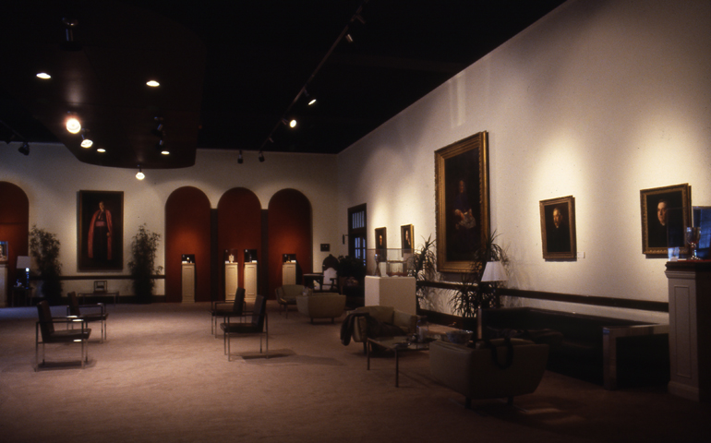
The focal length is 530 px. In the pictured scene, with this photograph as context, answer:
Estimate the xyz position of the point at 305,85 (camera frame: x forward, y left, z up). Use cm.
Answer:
(1000, 96, 258)

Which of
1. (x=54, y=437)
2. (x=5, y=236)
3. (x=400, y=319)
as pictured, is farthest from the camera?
(x=5, y=236)

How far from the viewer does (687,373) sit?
5043mm

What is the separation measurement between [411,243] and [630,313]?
20.3 ft

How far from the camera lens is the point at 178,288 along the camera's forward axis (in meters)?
16.7

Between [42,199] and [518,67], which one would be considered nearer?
[518,67]

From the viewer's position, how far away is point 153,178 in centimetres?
1661

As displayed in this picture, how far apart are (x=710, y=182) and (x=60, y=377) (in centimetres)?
741

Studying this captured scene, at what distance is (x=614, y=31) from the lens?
641cm

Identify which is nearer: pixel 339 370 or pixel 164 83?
pixel 339 370

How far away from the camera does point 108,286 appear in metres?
16.1

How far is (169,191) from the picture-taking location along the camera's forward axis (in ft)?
54.9

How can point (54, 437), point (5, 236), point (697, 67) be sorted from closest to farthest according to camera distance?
point (54, 437) < point (697, 67) < point (5, 236)

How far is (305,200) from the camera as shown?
59.2ft

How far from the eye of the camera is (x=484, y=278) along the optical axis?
7848 mm

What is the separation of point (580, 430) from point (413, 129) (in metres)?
8.70

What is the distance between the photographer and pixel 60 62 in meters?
7.04

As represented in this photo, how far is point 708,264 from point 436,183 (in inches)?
243

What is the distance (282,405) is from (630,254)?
14.2 ft

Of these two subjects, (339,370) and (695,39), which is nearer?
(695,39)

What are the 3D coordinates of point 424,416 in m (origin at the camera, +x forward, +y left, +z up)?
(4.57, -0.60, -1.69)

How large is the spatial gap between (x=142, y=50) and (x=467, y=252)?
620 cm

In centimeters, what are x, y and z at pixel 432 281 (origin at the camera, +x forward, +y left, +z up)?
(1098, -161, -126)
